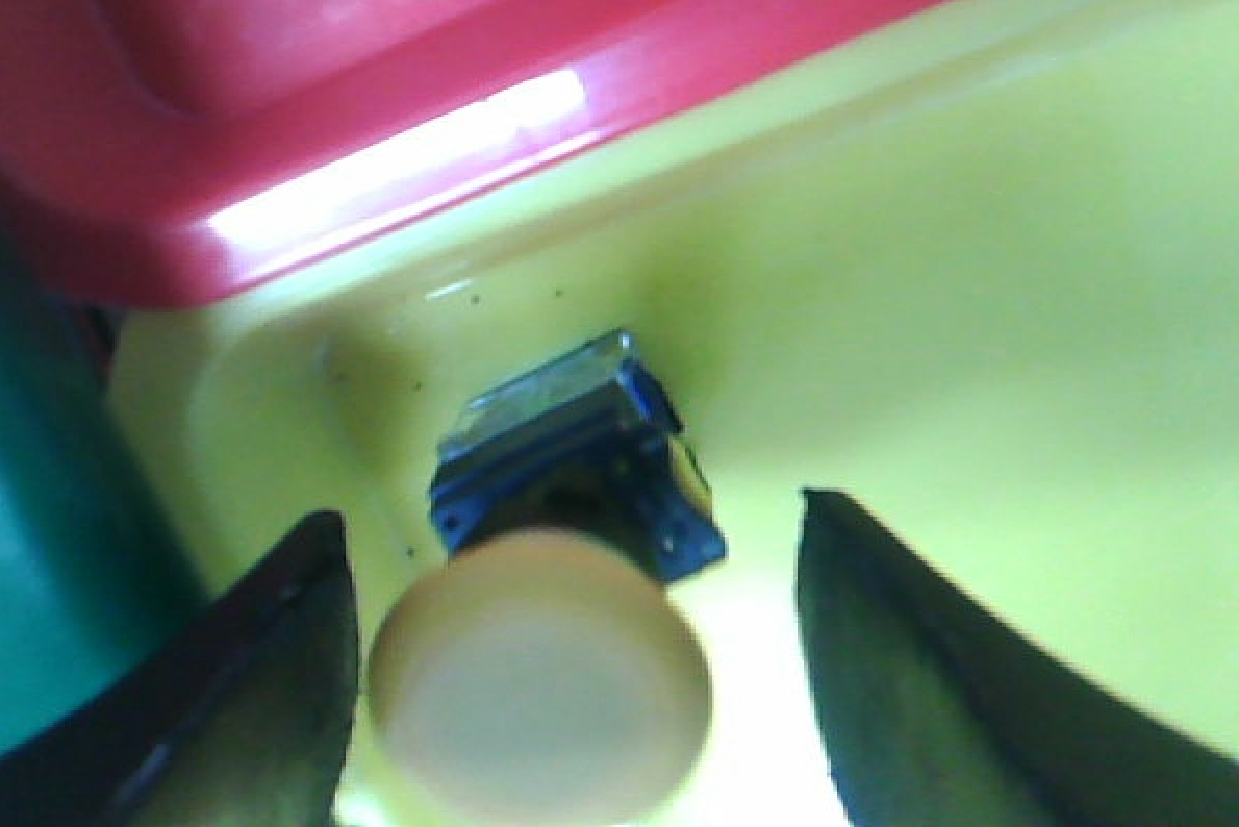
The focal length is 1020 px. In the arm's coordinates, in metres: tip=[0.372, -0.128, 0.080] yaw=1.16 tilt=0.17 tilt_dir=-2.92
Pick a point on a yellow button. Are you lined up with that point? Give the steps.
Yellow button: at (544, 690)
Going straight down, the gripper lands at: (592, 584)
Error right in the picture ≈ -0.005 m
Error up in the picture ≈ -0.006 m
Picture right, in the arm's axes = (cos(yaw), sin(yaw)) = (cos(1.16), sin(1.16)) = (0.399, 0.917)
Picture up, in the arm's axes = (-sin(yaw), cos(yaw)) = (-0.917, 0.399)
Move = error right · picture right + error up · picture up = -0.005 · (0.399, 0.917) + (-0.006) · (-0.917, 0.399) = (0.004, -0.007) m
Target = tip + move = (0.372, -0.128) + (0.004, -0.007) = (0.376, -0.135) m
Length of the move = √(0.004² + (-0.007)²) = 0.008 m
Lined up (within 0.02 m)? 0.008 < 0.02, so yes
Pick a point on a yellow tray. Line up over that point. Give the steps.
Yellow tray: at (988, 223)
Going straight down, the gripper lands at: (592, 584)
Error right in the picture ≈ 0.059 m
Error up in the picture ≈ 0.031 m
Picture right, in the arm's axes = (cos(yaw), sin(yaw)) = (cos(1.16), sin(1.16)) = (0.399, 0.917)
Picture up, in the arm's axes = (-sin(yaw), cos(yaw)) = (-0.917, 0.399)
Move = error right · picture right + error up · picture up = 0.059 · (0.399, 0.917) + 0.031 · (-0.917, 0.399) = (-0.005, 0.066) m
Target = tip + move = (0.372, -0.128) + (-0.005, 0.066) = (0.367, -0.062) m
Length of the move = √((-0.005)² + 0.066²) = 0.066 m
Lined up before the move (within 0.02 m)? 0.066 ≥ 0.02, so no
